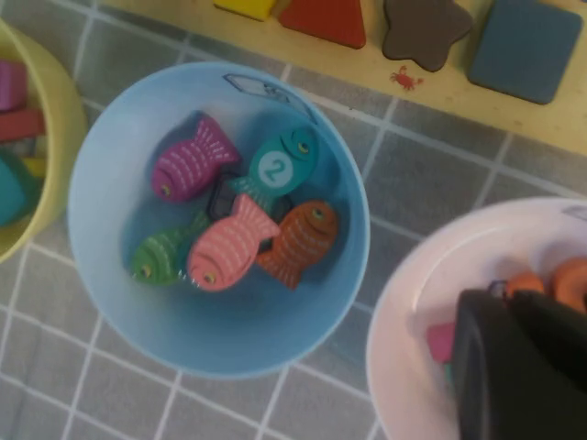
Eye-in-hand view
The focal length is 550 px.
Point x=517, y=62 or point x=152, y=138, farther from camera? Point x=152, y=138
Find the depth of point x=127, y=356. 29cm
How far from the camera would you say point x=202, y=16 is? 25cm
